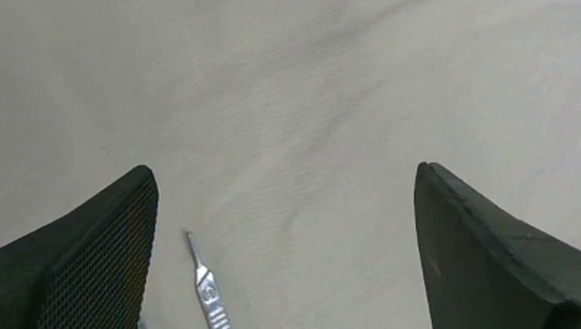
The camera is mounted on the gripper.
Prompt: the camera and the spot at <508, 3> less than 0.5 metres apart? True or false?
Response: true

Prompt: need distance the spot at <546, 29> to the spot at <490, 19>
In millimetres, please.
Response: 39 millimetres

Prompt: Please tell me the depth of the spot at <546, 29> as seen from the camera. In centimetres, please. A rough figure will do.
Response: 35 centimetres

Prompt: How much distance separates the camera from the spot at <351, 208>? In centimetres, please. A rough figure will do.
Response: 31 centimetres

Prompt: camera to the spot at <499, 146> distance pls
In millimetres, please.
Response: 340 millimetres

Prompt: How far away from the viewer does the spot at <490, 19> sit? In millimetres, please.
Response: 330 millimetres

